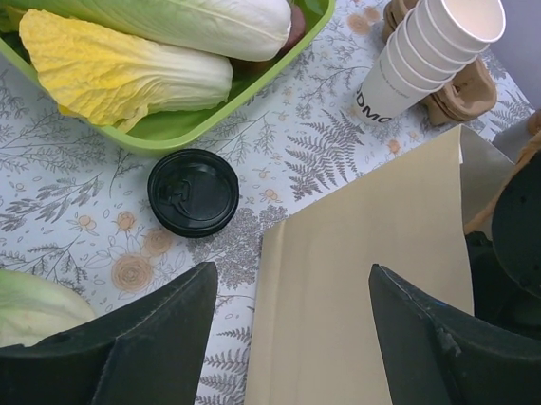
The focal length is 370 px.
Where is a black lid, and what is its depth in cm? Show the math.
Position in the image: (193, 185)
Edge pixels: (148, 193), (238, 193)
Size in pixels = 238 - 148 = 90 px
True size ≈ 9.1 cm
Depth = focal length · true size / size in pixels = 370 · 9.1 / 90 = 37.4 cm
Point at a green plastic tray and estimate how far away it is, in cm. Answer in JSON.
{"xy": [153, 128], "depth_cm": 41.9}
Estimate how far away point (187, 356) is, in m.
0.112
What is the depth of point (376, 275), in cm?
14.1
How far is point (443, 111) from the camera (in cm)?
53.3
